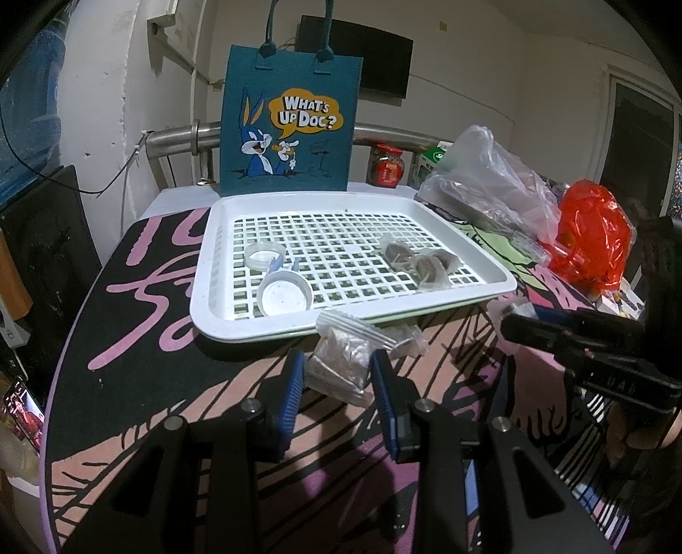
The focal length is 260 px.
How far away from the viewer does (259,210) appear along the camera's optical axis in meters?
0.345

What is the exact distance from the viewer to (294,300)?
195mm

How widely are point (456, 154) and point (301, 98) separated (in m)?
0.333

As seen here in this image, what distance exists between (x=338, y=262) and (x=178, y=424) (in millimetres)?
226

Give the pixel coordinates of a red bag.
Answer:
[593,235]

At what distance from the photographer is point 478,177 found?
44.1 centimetres

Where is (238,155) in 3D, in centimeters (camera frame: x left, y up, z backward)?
(18.4, 24.4, -41.6)

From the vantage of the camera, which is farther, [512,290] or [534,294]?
[534,294]

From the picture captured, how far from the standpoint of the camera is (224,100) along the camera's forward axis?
1.104 feet

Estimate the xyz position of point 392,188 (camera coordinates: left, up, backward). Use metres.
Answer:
(-0.135, 0.247, -0.607)

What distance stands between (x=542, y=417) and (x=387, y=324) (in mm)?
162

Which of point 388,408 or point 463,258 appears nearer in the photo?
point 388,408

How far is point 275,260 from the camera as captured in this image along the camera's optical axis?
0.727 feet

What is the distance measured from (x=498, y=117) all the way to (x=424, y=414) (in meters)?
2.718

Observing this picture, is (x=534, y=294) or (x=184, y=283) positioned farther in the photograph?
(x=534, y=294)

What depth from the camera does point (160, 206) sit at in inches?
15.17

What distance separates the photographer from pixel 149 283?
0.721 ft

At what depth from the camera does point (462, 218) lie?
481 millimetres

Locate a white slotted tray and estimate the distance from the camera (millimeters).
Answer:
(205, 294), 171 millimeters
